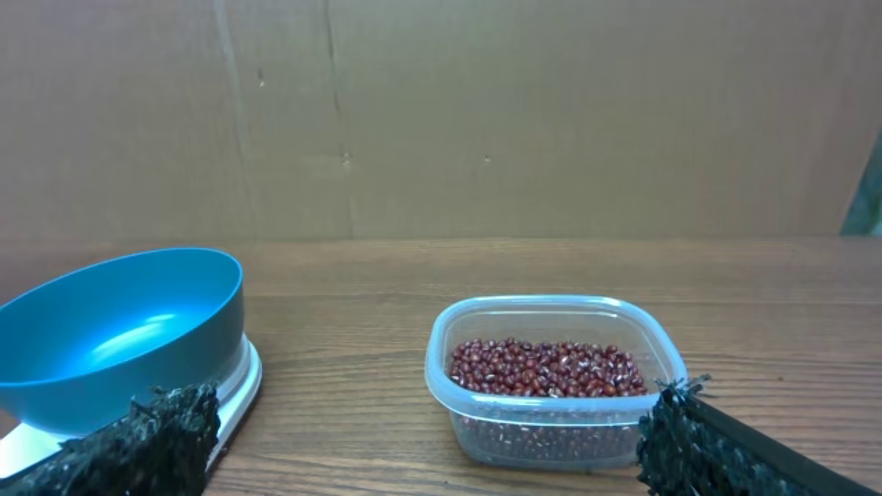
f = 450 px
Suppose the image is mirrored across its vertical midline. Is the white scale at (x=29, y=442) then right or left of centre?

right

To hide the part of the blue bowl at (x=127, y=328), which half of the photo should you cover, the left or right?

left

